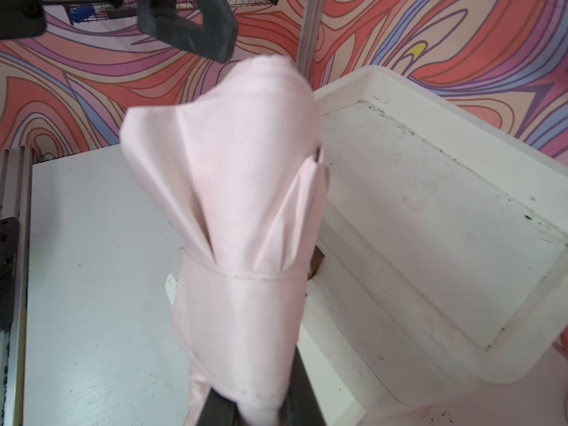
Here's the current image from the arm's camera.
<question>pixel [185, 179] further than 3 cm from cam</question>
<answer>Yep</answer>
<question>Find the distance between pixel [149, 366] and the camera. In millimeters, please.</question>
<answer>About 357 mm</answer>
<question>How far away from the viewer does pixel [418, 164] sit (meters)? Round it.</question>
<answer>About 0.30 m</answer>
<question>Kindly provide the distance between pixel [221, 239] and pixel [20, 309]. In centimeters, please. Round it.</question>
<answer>About 50 cm</answer>
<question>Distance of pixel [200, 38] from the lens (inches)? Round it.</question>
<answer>About 6 in</answer>
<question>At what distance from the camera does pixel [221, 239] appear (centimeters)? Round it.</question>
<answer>About 7 cm</answer>
